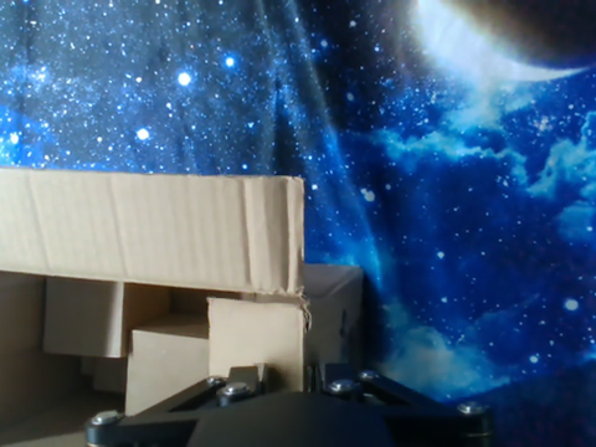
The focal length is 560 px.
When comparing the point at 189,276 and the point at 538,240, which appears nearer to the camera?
the point at 189,276

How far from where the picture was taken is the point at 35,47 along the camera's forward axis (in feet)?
1.478

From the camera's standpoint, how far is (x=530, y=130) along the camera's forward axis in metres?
0.354

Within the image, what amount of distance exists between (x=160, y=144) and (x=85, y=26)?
114 millimetres

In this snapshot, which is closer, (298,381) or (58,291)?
(298,381)

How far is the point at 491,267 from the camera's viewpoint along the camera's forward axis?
0.361 m

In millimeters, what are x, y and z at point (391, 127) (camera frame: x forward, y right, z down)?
(375, 63, -65)

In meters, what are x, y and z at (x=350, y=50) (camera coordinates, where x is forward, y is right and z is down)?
(0.381, 0.036, -0.118)

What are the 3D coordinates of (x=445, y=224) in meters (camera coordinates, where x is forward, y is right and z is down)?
(0.368, 0.096, 0.000)

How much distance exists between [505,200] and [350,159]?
103mm

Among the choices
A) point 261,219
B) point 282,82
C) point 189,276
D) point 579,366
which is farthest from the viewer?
point 282,82

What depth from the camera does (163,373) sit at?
353 mm

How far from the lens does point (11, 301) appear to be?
1.162 feet

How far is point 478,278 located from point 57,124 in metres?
0.337

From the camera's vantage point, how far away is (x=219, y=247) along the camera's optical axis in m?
0.229

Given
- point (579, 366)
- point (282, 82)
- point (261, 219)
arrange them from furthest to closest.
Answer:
point (282, 82), point (579, 366), point (261, 219)

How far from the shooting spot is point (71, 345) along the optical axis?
36.3cm

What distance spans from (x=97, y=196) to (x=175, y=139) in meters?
0.169

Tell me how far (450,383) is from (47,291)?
0.883ft

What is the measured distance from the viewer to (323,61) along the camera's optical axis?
38.5cm

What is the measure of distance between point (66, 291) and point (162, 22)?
0.207 meters

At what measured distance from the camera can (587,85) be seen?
0.344m

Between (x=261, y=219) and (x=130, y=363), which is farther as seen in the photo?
(x=130, y=363)
